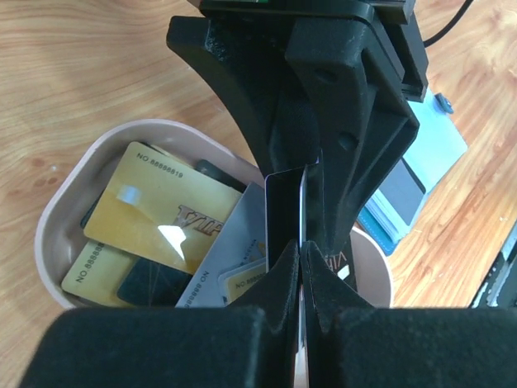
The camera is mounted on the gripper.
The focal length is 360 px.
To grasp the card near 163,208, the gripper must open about 5.9 cm.
